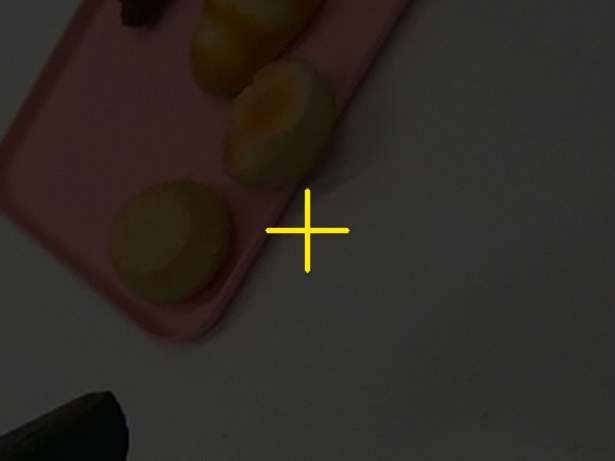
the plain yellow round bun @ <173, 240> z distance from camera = 17.4 inches
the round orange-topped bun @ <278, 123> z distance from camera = 16.5 inches
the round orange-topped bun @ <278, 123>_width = 2.0 inches
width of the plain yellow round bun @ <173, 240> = 2.5 inches
